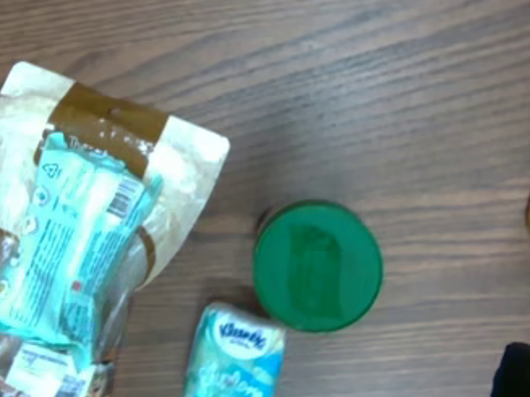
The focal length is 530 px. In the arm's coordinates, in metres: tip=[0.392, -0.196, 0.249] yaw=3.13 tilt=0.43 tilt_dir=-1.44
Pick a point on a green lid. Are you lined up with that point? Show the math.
Green lid: pixel (316, 253)
Where the gripper would land: (253, 238)
Gap right in the picture ≈ 0.032 m
Gap up in the picture ≈ -0.007 m
Picture right, in the arm's axes = (cos(yaw), sin(yaw)) = (cos(3.13), sin(3.13)) = (-1.000, 0.012)
Picture up, in the arm's axes = (-sin(yaw), cos(yaw)) = (-0.012, -1.000)
Move = gap right × picture right + gap up × picture up = 0.032 × (-1.000, 0.012) + (-0.007) × (-0.012, -1.000) = (-0.032, 0.007) m
New position = tip + move = (0.392, -0.196) + (-0.032, 0.007) = (0.360, -0.189) m
Distance to move = √((-0.032)² + 0.007²) = 0.033 m
Lined up (within 0.02 m)? 0.033 ≥ 0.02, so no
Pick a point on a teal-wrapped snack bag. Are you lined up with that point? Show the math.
Teal-wrapped snack bag: pixel (240, 342)
Where the gripper would land: (253, 238)
Gap right in the picture ≈ -0.008 m
Gap up in the picture ≈ -0.073 m
Picture right, in the arm's axes = (cos(yaw), sin(yaw)) = (cos(3.13), sin(3.13)) = (-1.000, 0.012)
Picture up, in the arm's axes = (-sin(yaw), cos(yaw)) = (-0.012, -1.000)
Move = gap right × picture right + gap up × picture up = -0.008 × (-1.000, 0.012) + (-0.073) × (-0.012, -1.000) = (0.009, 0.073) m
New position = tip + move = (0.392, -0.196) + (0.009, 0.073) = (0.401, -0.123) m
Distance to move = √(0.009² + 0.073²) = 0.074 m
Lined up (within 0.02 m)? 0.074 ≥ 0.02, so no
